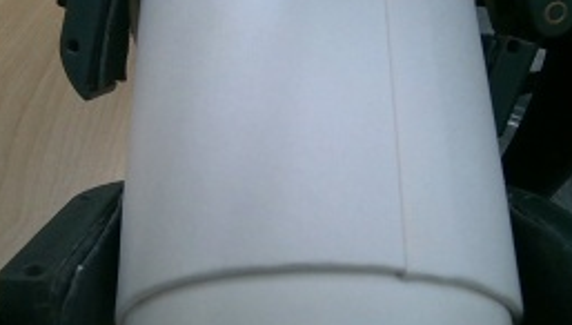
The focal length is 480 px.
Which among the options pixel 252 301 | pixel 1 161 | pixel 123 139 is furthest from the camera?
pixel 123 139

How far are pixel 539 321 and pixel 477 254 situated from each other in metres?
0.021

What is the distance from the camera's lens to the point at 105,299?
3.14 inches

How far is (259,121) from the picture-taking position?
0.229ft

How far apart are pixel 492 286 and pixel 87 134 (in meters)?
0.231

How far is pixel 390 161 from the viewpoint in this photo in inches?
2.72

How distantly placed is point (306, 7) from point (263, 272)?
4.0 cm

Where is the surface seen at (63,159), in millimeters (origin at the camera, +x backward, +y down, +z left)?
(-241, -2, 115)

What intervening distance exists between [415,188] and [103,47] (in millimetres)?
74

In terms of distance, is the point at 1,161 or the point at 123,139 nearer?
the point at 1,161

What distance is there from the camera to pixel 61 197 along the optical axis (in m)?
0.229

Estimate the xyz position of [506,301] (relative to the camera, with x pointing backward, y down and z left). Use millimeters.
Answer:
(-72, 21, -32)

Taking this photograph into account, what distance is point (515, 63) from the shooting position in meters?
0.110

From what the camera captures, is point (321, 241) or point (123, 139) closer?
point (321, 241)

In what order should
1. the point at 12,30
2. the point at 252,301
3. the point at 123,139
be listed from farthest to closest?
1. the point at 12,30
2. the point at 123,139
3. the point at 252,301

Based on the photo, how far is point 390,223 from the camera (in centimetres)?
6.6

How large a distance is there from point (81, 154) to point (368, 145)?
0.213 metres

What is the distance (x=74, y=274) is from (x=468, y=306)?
56 mm

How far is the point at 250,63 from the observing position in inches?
2.85

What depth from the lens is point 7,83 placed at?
259 millimetres

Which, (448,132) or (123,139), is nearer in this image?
(448,132)

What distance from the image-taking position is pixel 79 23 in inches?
4.01

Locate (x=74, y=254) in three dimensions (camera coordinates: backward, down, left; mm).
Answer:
(-71, 14, 32)
